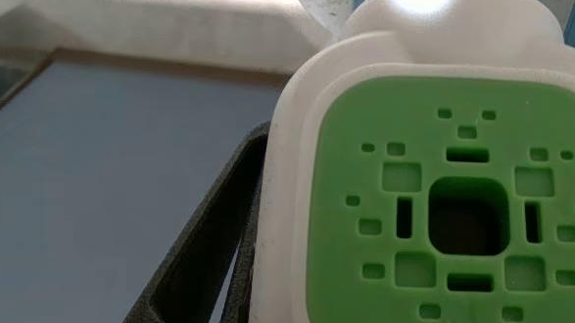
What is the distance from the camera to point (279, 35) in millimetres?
1292

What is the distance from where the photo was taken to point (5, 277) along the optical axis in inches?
45.59

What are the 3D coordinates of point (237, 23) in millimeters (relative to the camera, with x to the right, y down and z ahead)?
(-94, -277, 1329)

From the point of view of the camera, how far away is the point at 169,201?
1.191 metres

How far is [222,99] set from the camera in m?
1.364

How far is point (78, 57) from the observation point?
5.240ft

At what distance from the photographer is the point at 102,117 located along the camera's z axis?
1412 mm

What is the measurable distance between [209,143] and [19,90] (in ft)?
1.783

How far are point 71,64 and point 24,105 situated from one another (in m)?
0.148

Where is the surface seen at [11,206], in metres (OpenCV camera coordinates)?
(-0.504, 0.083, 1.281)

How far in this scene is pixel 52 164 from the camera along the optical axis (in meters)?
1.339

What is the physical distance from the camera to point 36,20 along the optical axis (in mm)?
1610

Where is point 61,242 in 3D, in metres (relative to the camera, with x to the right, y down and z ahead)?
(-0.384, 0.140, 1.184)

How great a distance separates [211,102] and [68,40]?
464 mm

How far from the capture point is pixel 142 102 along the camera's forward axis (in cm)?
142.0
